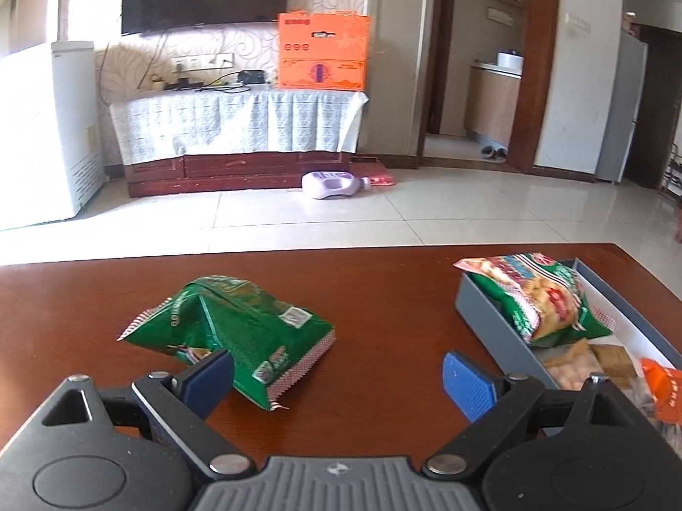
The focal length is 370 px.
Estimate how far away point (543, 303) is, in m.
0.250
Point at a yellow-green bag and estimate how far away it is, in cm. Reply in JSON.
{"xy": [542, 299], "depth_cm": 25.4}
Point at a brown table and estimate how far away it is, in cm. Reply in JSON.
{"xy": [380, 305], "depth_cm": 35.3}
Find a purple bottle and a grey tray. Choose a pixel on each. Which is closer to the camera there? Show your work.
Purple bottle: at (335, 185), depth: about 173.0 cm
Grey tray: at (488, 324), depth: about 29.6 cm
Comparison: 29.6 < 173.0
Answer: grey tray
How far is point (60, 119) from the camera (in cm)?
122.0
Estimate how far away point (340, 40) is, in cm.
144.6
